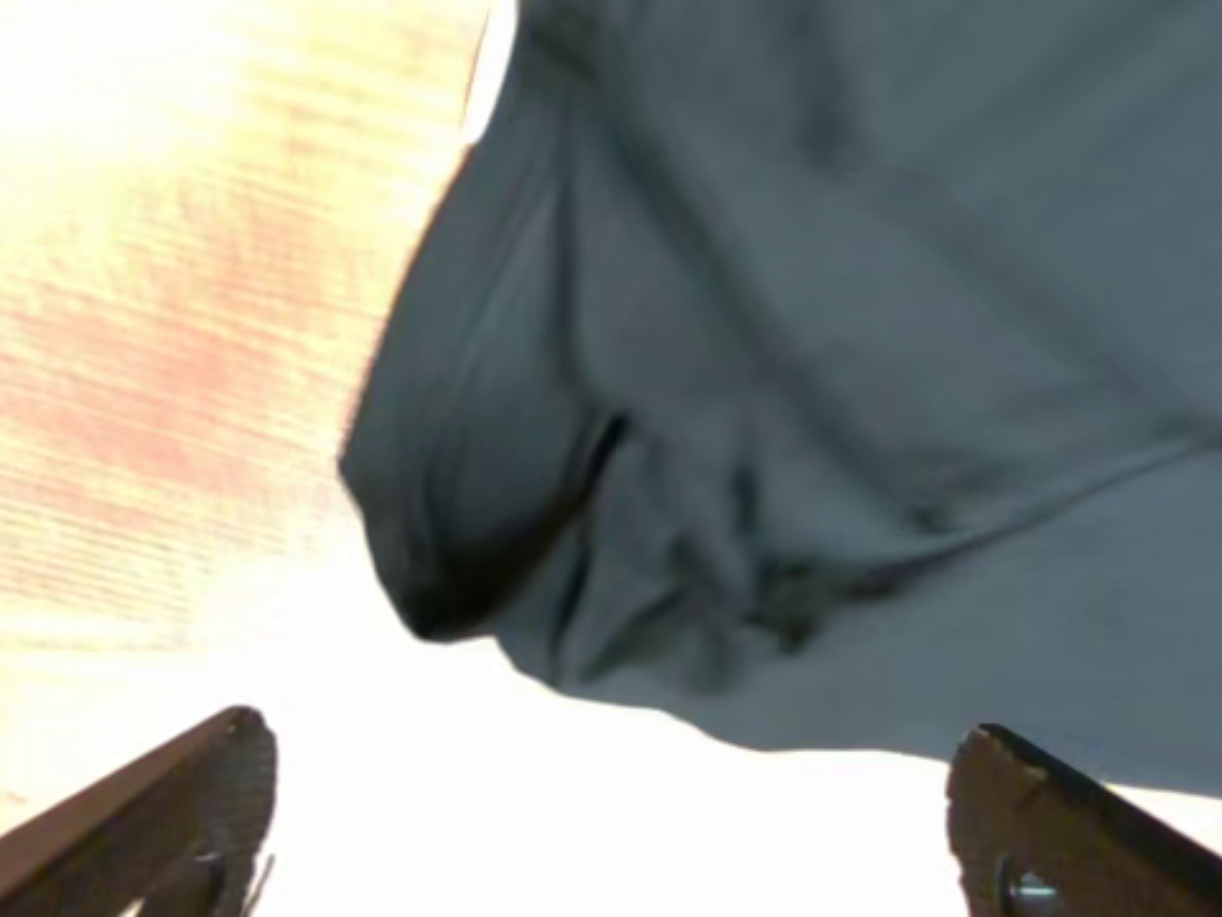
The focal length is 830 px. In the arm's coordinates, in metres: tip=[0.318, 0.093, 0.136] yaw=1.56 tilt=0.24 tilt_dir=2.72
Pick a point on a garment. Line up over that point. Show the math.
Garment: pixel (889, 434)
Spot straight below the gripper: (568, 464)
Offset right in the picture ≈ 0.092 m
Offset up in the picture ≈ 0.007 m
Picture right, in the arm's axes = (cos(yaw), sin(yaw)) = (cos(1.56), sin(1.56)) = (0.011, 1.000)
Picture up, in the arm's axes = (-sin(yaw), cos(yaw)) = (-1.000, 0.011)
Move = offset right × picture right + offset up × picture up = 0.092 × (0.011, 1.000) + 0.007 × (-1.000, 0.011) = (-0.006, 0.092) m
Target = tip + move = (0.318, 0.093) + (-0.006, 0.092) = (0.312, 0.185) m
Distance to move = √((-0.006)² + 0.092²) = 0.092 m
Already lined up (within 0.02 m)? 0.092 ≥ 0.02, so no
